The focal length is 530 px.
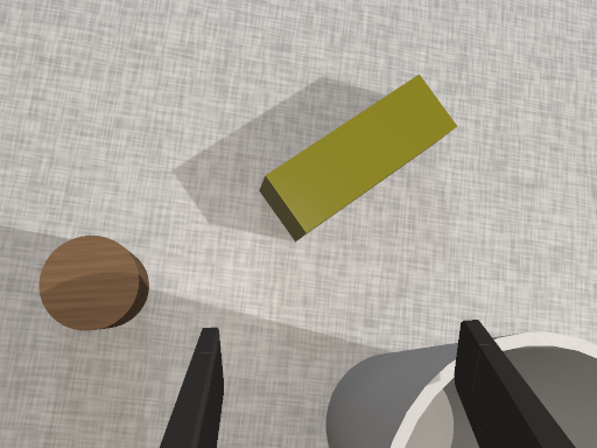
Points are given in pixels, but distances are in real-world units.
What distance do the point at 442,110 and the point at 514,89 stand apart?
0.061m

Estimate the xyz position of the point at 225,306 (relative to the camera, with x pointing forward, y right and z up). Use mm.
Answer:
(212, -29, -33)

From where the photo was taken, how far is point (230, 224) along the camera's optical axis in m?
0.218

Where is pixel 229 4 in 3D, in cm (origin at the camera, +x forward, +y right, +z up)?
(23.4, -3.1, 9.8)

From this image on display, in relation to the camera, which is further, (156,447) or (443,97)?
(443,97)

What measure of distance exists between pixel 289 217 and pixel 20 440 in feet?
0.420

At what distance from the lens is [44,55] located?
0.217 metres

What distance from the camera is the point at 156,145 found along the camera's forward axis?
0.717 ft

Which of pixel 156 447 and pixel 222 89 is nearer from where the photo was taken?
pixel 156 447

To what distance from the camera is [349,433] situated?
6.15 inches

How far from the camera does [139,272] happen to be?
0.181 metres

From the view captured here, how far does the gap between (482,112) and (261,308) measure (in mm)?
137

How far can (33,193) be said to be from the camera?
20.7cm

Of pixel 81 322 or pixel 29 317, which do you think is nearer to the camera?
pixel 81 322

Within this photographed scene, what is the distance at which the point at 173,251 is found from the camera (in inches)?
8.36

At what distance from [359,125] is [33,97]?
0.434ft

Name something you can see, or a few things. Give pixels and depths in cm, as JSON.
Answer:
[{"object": "block", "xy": [356, 156], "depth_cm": 20.5}, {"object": "cylinder", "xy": [93, 284], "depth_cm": 17.5}]

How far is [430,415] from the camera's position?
0.215m
